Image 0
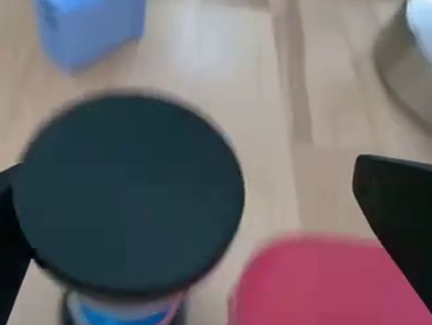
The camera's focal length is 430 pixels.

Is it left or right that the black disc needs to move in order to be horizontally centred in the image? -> Right.
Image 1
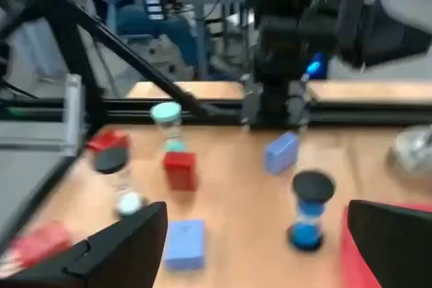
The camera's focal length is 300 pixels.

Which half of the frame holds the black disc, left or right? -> Right.
